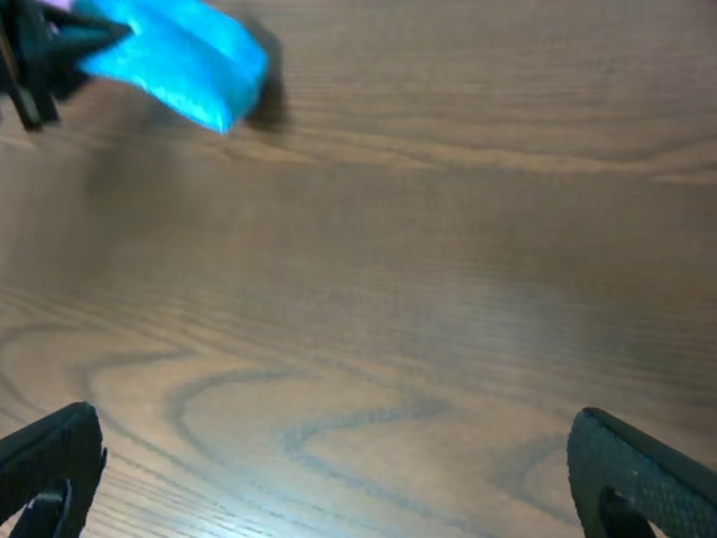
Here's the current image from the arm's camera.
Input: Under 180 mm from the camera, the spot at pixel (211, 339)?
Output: no
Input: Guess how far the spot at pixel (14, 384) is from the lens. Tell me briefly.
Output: About 392 mm from the camera.
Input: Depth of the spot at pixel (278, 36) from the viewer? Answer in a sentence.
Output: I'd say 496 mm.
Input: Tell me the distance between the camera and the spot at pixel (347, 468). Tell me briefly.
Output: Somewhere near 309 mm.
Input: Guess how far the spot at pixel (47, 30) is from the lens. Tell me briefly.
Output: Approximately 335 mm.
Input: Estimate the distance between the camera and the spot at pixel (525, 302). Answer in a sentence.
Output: It's 328 mm away.
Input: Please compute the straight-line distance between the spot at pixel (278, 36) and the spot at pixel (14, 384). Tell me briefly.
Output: approx 413 mm
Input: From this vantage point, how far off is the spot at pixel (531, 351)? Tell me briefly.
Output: Maybe 314 mm.
